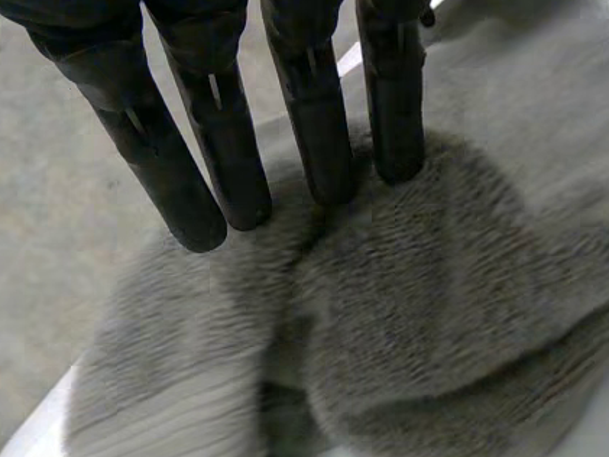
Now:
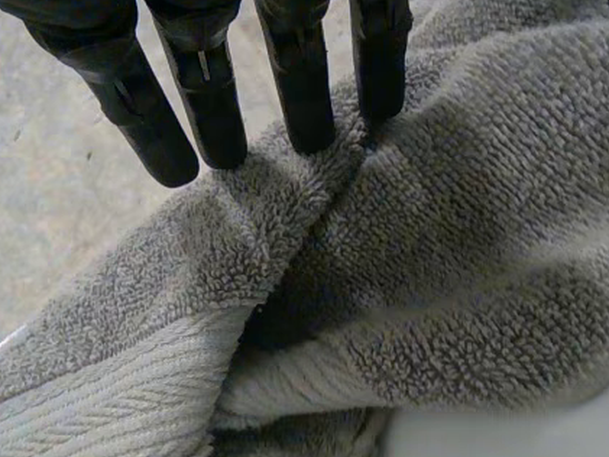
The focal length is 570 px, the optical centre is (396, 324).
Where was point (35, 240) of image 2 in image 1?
[80, 271]
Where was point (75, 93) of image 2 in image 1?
[88, 130]
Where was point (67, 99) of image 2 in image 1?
[81, 137]
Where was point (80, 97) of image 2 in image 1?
[92, 134]
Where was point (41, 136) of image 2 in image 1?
[65, 176]
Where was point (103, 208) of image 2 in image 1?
[132, 230]
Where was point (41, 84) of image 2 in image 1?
[55, 129]
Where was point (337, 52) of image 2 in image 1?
hidden
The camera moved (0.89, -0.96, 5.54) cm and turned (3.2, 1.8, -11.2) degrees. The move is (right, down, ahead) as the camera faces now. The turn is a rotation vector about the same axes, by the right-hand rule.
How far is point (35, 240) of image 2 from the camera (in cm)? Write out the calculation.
In image 1: (80, 271)
Lens distortion: small
Without the rotation = (80, 271) rotated by (-3.2, -1.8, 11.2) degrees = (72, 239)
Shift in x = 72 - 35 = 37 px
Pixels from centre = 72 - 396 = -324 px
Depth = (focal length * move right - pixels from centre * move ahead) / shift = (570 * 0.89 - (-324) * 5.54) / 37 = (507.3 - (-1794.96)) / 37 = 2302.26 / 37 = 62.2 cm
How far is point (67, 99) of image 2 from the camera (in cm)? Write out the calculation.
In image 1: (81, 137)
Lens distortion: small
Without the rotation = (81, 137) rotated by (-3.2, -1.8, 11.2) degrees = (103, 110)
Shift in x = 103 - 67 = 36 px
Pixels from centre = 103 - 396 = -293 px
Depth = (focal length * move right - pixels from centre * move ahead) / shift = (570 * 0.89 - (-293) * 5.54) / 36 = (507.3 - (-1623.22)) / 36 = 2130.52 / 36 = 59.2 cm
